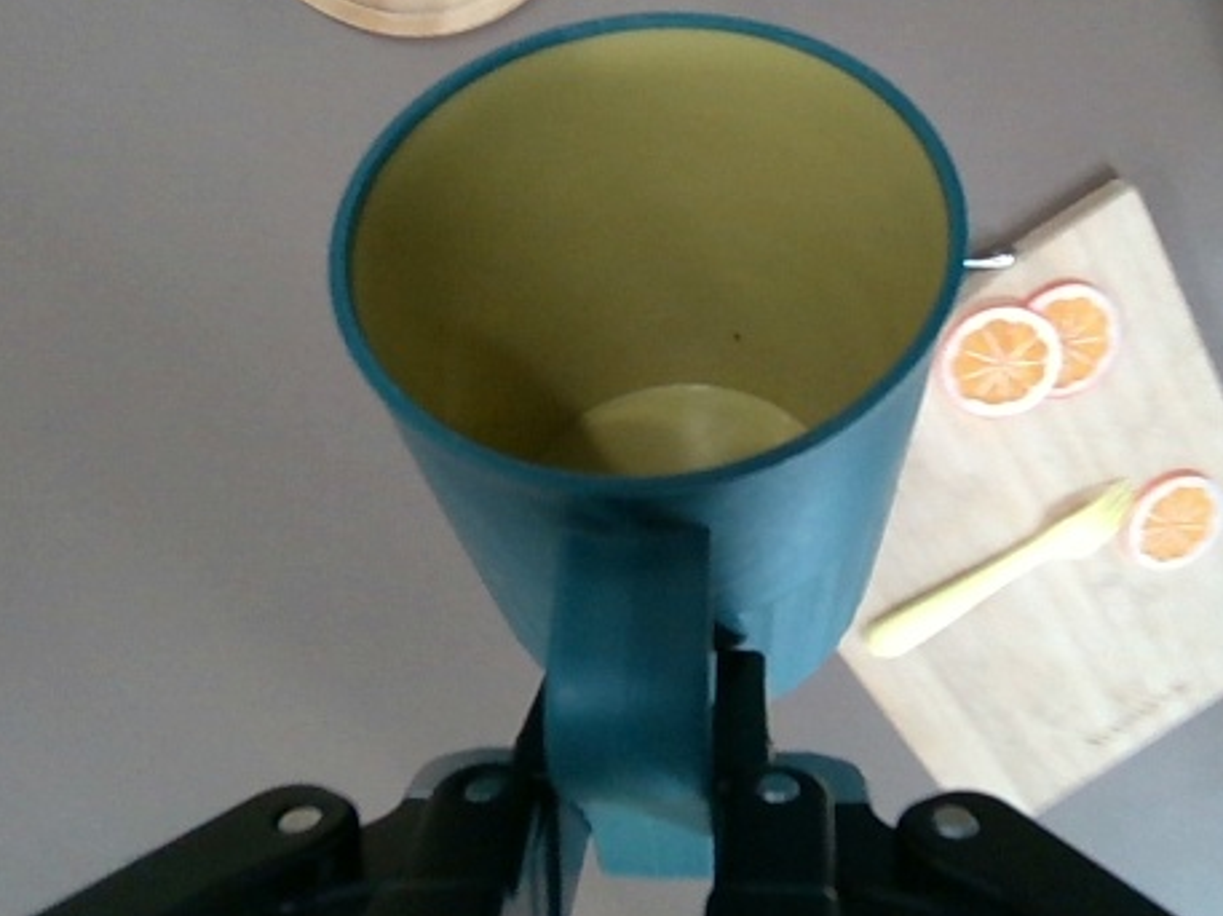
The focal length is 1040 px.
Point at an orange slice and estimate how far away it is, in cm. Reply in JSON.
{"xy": [999, 357], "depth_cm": 48.9}
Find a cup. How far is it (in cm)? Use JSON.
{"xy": [648, 253], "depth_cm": 18.0}
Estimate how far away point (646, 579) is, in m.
0.113
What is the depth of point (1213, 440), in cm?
54.4
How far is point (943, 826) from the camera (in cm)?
10.9
